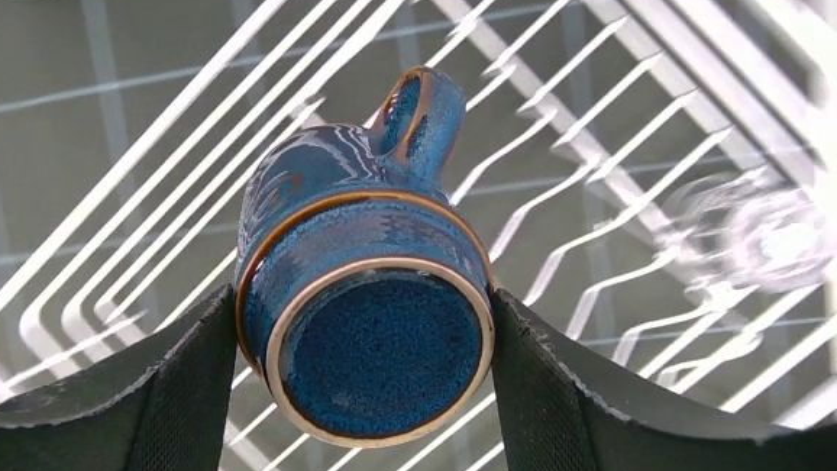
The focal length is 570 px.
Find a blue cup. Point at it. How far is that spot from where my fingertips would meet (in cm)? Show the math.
Where the fingertips would meet: pixel (365, 302), depth ≈ 14.9 cm
Blue cup: pixel (365, 278), depth ≈ 11.5 cm
Forward = object depth - fingertip depth = 11.5 - 14.9 = -3.4 cm
Right of the fingertips ≈ 0.1 cm
Down from the fingertips ≈ -0.9 cm
Straight-line distance = √(forward² + right² + down²) = √((-3.4)² + 0.1² + (-0.9)²) = 3.5 cm
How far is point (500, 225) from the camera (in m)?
0.369
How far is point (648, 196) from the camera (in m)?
0.355
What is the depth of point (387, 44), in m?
0.367
